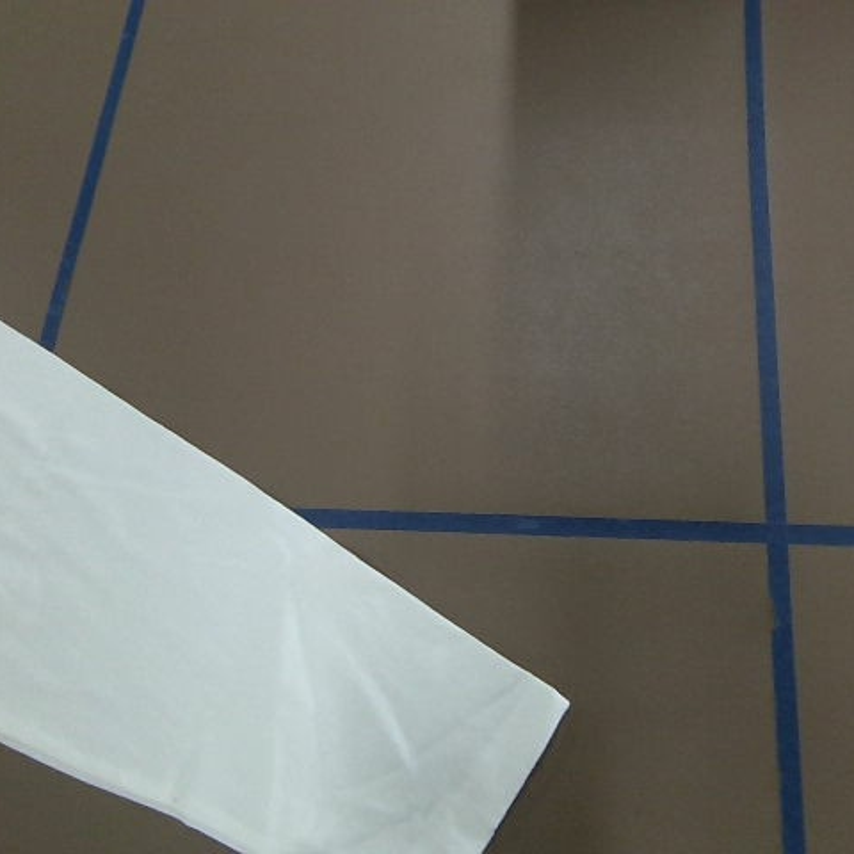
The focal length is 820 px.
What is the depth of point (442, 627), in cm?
39.6
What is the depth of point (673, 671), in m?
0.38
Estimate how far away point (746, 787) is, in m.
0.36
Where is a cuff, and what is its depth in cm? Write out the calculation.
Pixel: (500, 744)
Edge pixels: (474, 762), (519, 790)
Size in the image = √((519 − 474)² + (790 − 762)²) = 53 px
Actual size ≈ 2.4 cm
Distance from the camera = focal length × actual size ÷ size in the image = 820 × 2.4 ÷ 53 = 37.1 cm
